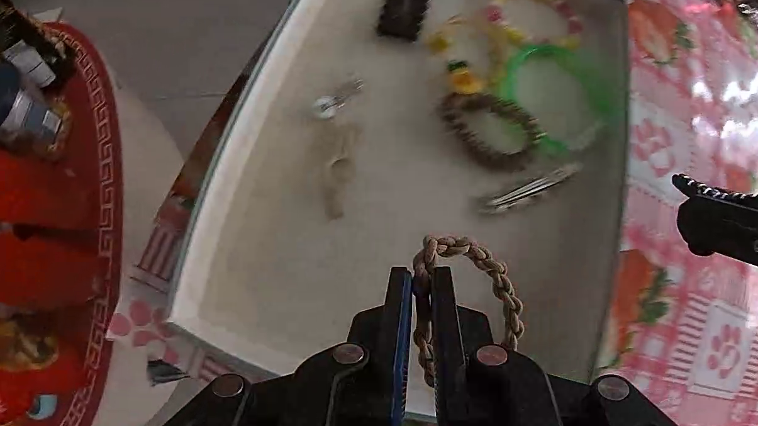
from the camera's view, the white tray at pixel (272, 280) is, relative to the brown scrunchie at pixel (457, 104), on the left.
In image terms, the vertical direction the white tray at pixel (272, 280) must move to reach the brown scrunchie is up.
